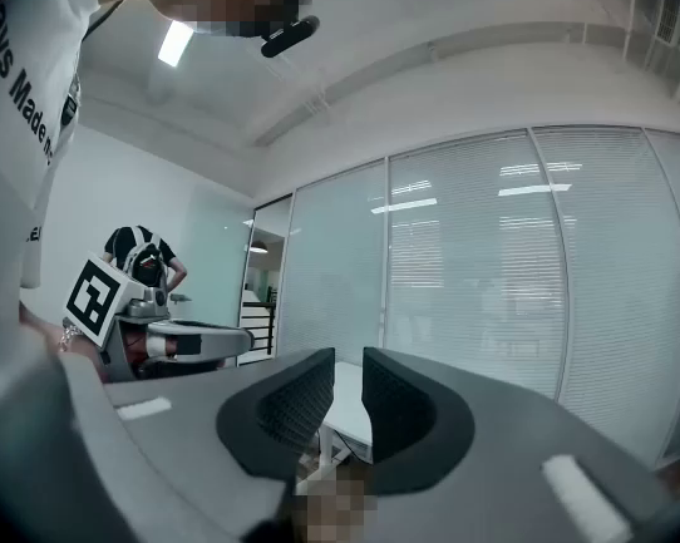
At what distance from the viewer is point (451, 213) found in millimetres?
1351

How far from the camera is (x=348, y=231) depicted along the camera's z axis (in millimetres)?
1976

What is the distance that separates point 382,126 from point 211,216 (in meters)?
2.994

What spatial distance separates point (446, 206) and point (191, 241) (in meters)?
3.548

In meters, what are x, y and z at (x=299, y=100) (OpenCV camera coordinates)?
(-0.701, -2.688, 2.339)

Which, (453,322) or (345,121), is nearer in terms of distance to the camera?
(453,322)

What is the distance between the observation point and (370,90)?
205.4 cm

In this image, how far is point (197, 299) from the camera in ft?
9.069

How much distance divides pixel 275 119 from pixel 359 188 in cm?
236.4

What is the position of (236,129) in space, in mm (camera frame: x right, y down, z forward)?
(-2115, -2766, 2970)

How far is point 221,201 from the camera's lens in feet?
9.731

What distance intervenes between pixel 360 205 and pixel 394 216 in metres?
0.425

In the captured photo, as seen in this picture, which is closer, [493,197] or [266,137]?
[493,197]

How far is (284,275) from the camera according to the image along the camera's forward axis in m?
2.510

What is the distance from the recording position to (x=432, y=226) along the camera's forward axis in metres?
1.448

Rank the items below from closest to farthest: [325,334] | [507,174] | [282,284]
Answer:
1. [507,174]
2. [325,334]
3. [282,284]

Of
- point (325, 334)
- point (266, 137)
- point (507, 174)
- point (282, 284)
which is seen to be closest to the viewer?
point (507, 174)

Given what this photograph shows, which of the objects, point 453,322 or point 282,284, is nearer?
point 453,322

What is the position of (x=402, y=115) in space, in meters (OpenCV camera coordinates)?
(0.690, -1.786, 1.706)

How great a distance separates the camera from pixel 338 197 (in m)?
2.124

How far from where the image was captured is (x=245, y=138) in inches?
123.92

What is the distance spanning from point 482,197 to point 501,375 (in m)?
1.349

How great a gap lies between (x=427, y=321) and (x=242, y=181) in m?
3.836
